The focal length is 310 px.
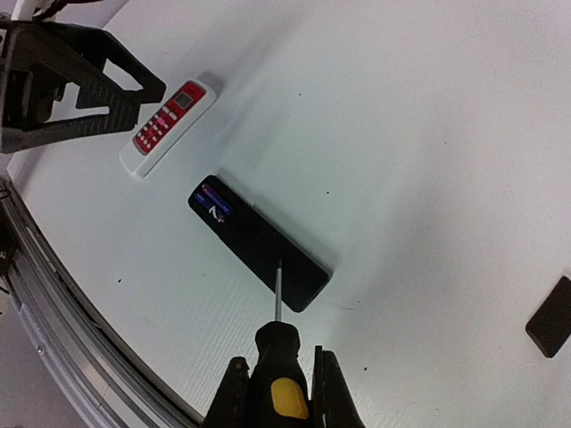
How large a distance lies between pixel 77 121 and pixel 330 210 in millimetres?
193

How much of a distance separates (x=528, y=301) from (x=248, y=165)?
0.27 m

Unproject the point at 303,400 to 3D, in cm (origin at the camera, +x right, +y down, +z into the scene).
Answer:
(0.7, 5.0, 7.2)

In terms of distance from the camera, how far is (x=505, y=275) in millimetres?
189

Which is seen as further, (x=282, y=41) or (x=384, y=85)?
(x=282, y=41)

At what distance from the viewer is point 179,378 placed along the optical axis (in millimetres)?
240

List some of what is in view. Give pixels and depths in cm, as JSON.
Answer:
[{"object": "screwdriver", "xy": [277, 349], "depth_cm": 9.5}]

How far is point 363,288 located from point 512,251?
126 millimetres

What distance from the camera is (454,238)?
0.21m

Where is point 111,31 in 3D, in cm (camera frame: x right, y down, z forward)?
(-36.5, -40.0, 51.9)

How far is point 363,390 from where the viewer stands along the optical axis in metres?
0.20

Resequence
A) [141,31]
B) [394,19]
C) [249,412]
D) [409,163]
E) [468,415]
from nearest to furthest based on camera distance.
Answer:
[249,412] → [468,415] → [409,163] → [394,19] → [141,31]

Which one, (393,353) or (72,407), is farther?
(72,407)

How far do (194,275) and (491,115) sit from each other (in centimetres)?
31.3

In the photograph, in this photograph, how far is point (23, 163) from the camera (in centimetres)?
46.6

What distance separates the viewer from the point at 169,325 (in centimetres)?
25.9

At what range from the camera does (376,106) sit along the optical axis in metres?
0.27

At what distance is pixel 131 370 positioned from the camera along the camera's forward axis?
0.25m
